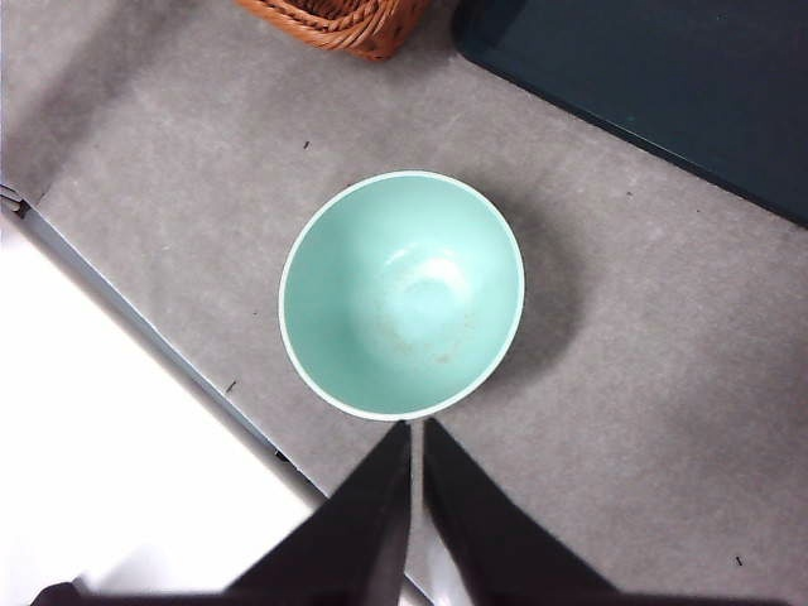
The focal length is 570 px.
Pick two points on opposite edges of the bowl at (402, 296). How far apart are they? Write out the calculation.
Physical span ≈ 11.8 cm
Edges: (279, 295), (523, 295)
Apparent span = 523 - 279 = 244 px
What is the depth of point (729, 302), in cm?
27.6
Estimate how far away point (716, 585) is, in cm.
25.0
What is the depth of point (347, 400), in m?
0.266
